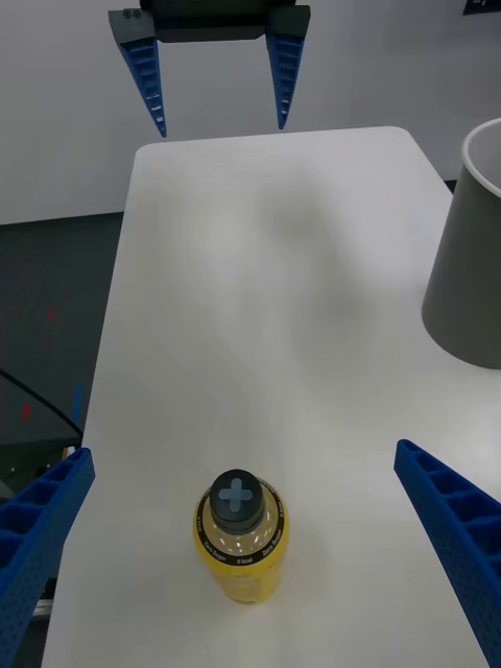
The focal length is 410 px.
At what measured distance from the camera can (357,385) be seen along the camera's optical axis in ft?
1.660

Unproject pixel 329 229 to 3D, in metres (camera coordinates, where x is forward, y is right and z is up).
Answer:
(0.705, 0.143, 0.187)

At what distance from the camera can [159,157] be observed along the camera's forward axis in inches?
34.31

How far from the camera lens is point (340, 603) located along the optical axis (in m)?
0.362

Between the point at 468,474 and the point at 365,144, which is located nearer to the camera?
the point at 468,474

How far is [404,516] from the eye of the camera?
0.408 m

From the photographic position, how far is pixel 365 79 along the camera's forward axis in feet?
5.459

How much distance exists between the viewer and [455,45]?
5.280 feet

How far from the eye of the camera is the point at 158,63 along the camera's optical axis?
351 millimetres

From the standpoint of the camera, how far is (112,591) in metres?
0.367

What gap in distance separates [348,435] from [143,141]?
168.8cm

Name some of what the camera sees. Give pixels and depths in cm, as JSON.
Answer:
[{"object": "plastic bottle", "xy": [240, 538], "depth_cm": 23.5}, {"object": "gray bin", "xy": [471, 283], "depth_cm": 43.9}]

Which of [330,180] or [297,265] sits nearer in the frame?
[297,265]

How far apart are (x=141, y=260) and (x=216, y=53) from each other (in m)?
1.283

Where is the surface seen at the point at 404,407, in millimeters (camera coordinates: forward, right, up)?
(485, 187, -83)

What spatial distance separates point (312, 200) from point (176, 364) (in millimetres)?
426

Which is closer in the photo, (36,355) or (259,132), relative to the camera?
(36,355)

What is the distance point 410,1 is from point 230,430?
1777mm
